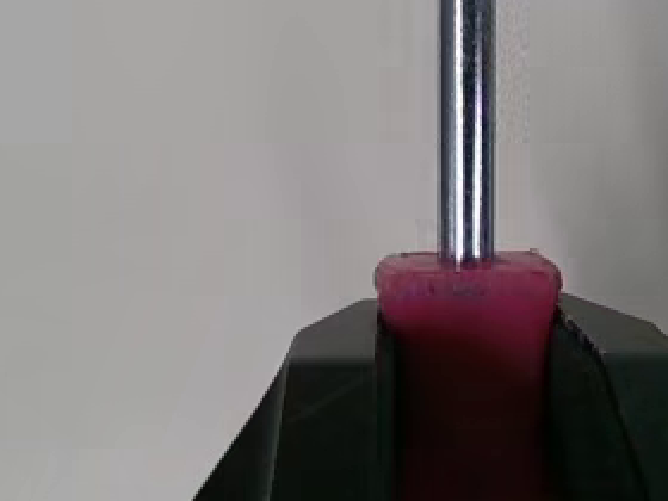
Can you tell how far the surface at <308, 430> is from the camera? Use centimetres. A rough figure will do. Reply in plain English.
It's roughly 7 cm from the lens.
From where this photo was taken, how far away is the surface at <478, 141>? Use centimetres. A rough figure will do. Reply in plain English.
Somewhere near 9 cm.
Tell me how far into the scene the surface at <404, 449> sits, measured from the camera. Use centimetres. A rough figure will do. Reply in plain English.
About 8 cm.
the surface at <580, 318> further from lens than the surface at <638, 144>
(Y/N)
N
